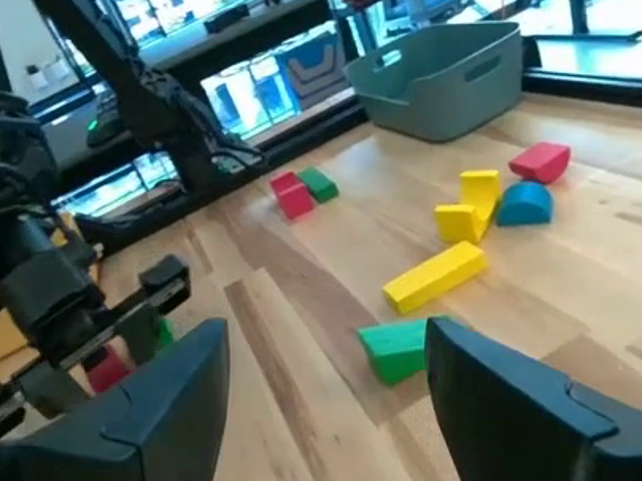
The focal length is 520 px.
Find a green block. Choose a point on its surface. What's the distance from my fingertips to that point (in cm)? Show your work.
Where the fingertips would meet: pixel (335, 338), depth: about 10.9 cm
Green block: pixel (393, 342), depth: about 31.1 cm
Forward = object depth - fingertip depth = 31.1 - 10.9 = 20.2 cm
Right of the fingertips: about 5.4 cm
Down from the fingertips: about 3.6 cm
Straight-line distance = sqrt(forward^2 + right^2 + down^2) = sqrt(20.2^2 + 5.4^2 + 3.6^2) = 21.2 cm
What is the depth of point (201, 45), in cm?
99.0
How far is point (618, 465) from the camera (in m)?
0.054
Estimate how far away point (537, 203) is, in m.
0.377
